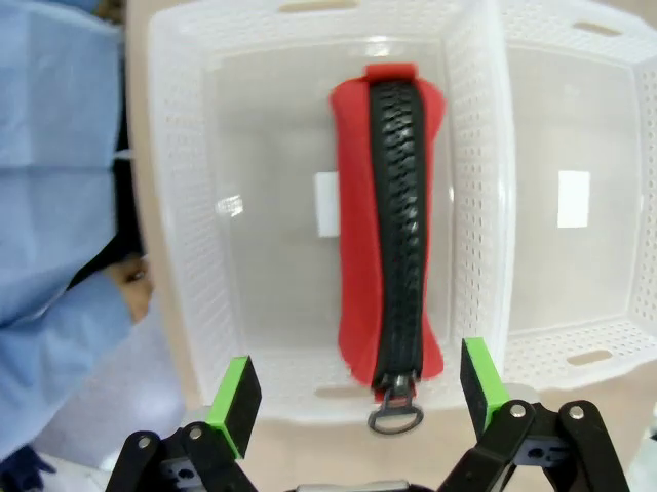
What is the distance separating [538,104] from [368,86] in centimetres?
17.1

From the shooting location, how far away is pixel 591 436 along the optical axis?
7.3 centimetres

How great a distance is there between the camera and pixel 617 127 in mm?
261

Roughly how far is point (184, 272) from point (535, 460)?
0.711 ft

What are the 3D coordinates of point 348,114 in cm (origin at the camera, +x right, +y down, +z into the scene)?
(0.9, -7.4, 19.0)

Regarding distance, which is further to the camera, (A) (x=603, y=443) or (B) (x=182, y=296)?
(B) (x=182, y=296)

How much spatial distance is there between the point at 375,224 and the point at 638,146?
0.996 feet

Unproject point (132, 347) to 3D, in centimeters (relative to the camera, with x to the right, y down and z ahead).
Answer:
(-82.6, 40.0, 136.8)

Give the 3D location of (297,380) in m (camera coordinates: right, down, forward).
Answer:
(-0.027, 0.101, 0.281)

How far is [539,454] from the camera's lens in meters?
0.086

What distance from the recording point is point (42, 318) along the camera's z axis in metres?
0.270

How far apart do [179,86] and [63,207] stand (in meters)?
0.152

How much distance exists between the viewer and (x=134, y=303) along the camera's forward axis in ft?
1.220

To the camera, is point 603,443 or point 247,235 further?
point 247,235

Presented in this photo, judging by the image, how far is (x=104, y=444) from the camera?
1.524 m

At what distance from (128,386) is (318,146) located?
1605 mm

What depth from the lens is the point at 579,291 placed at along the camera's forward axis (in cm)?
30.1

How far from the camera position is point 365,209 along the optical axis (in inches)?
7.54

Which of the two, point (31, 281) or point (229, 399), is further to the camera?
point (31, 281)

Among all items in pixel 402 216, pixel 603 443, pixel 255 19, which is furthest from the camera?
pixel 255 19

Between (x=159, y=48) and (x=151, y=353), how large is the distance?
144.6 centimetres

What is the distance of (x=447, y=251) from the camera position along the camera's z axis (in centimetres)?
29.4

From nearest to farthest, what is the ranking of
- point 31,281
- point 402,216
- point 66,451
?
point 402,216, point 31,281, point 66,451
